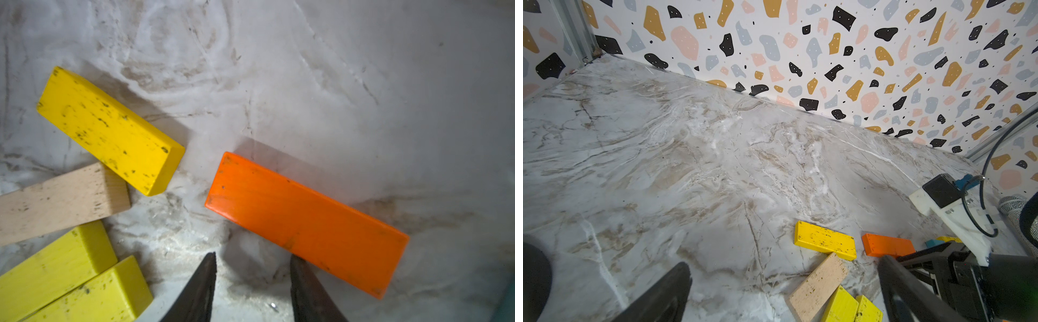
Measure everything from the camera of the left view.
From the viewpoint of this photo, the orange building block @ 306,223 is 0.082 metres away.
The estimated distance from pixel 454,167 to the orange building block @ 306,223 is 0.075 metres.
The distance between the lens and pixel 418,306 is 0.087 metres.
From where the picture was taken, pixel 108,148 is about 0.101 metres away.
In this image, the depth of pixel 311,180 is roughly 0.096 metres.
